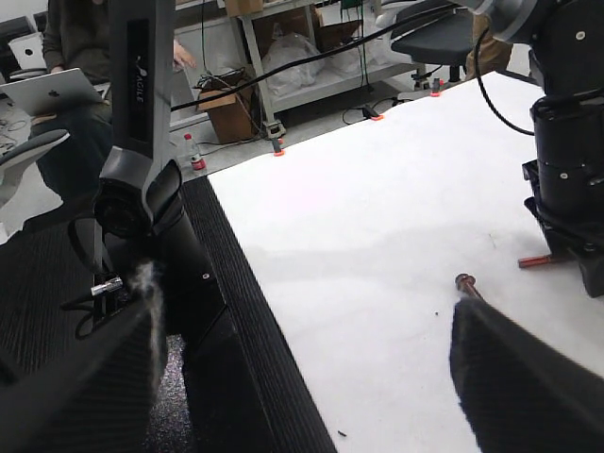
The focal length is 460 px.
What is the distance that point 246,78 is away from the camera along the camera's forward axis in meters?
2.836

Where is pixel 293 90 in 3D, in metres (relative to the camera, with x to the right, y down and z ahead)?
(-0.079, -0.720, 2.892)

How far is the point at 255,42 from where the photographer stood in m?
2.602

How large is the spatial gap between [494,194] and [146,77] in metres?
0.460

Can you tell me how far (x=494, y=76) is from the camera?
972mm

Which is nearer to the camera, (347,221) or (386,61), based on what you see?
(347,221)

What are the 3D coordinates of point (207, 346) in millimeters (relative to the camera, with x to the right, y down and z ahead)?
(-100, 142, 480)

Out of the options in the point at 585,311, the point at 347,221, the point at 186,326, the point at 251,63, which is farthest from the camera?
the point at 251,63

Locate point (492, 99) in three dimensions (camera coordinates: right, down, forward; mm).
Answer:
(346, -200, 878)

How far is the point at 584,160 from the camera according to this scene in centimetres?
40.2

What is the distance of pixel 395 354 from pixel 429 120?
0.529m

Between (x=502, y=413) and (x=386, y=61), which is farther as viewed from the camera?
(x=386, y=61)

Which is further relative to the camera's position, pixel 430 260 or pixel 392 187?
pixel 392 187

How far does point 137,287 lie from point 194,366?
12.3 cm

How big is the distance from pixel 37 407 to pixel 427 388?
39.3 centimetres

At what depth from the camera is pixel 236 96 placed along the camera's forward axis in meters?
2.640

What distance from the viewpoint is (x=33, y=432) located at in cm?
6.3

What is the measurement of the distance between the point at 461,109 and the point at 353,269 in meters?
0.468

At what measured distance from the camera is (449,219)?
60.3cm

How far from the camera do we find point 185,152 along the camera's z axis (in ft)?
9.028

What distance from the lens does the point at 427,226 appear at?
1.961 feet

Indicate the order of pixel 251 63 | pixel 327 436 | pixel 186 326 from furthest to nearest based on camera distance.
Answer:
pixel 251 63
pixel 186 326
pixel 327 436

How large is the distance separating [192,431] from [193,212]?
1.244ft
